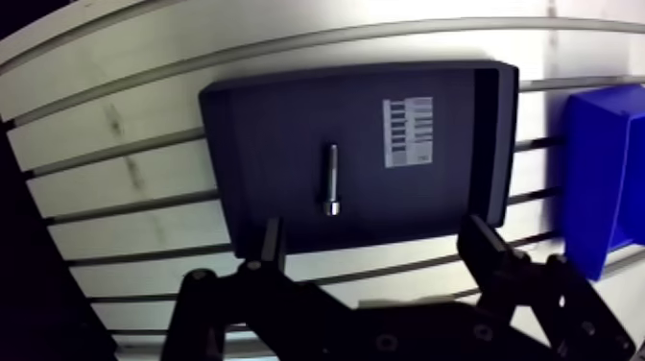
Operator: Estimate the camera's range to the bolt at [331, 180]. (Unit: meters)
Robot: about 0.256m
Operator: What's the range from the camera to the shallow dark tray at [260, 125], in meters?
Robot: about 0.249m
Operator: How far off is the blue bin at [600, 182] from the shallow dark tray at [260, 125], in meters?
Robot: about 0.266m
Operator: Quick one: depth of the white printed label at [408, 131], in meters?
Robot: about 0.251m
